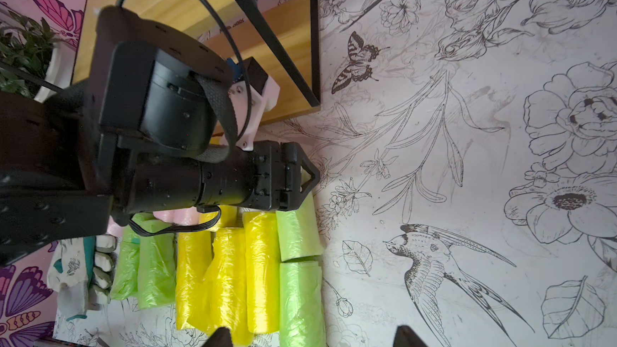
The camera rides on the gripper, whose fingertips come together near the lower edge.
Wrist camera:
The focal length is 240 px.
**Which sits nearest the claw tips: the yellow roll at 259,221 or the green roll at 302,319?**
green roll

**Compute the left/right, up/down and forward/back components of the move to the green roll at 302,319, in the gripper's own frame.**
left by 1.2 cm, down by 14.2 cm and forward by 12.7 cm

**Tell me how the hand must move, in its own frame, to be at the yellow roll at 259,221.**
left by 7.2 cm, down by 7.3 cm and forward by 21.3 cm

